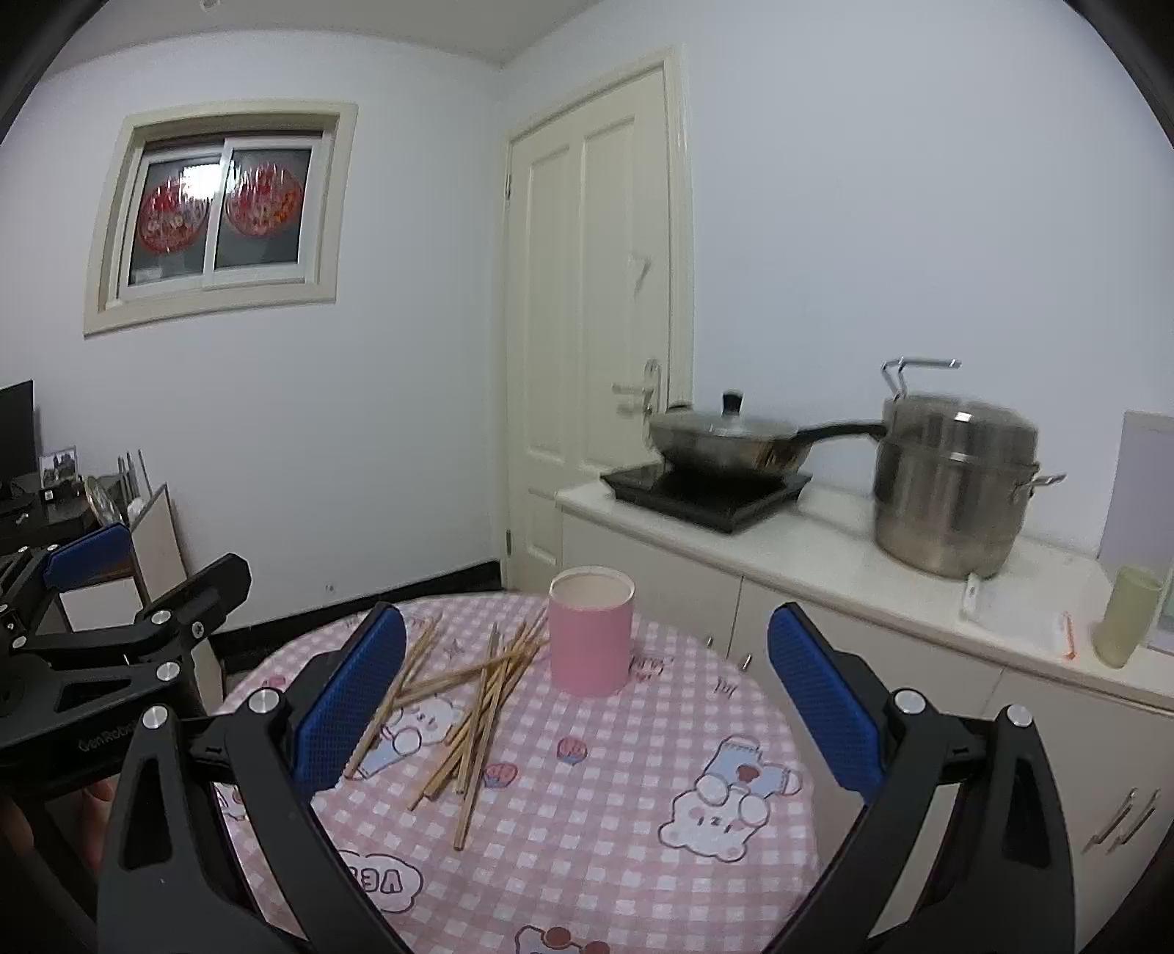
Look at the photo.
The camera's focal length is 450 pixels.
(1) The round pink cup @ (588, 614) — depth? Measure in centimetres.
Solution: 38.2 cm.
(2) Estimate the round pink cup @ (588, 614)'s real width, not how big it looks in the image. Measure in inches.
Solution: 2.9 in.
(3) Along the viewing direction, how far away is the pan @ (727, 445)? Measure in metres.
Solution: 0.695 m.
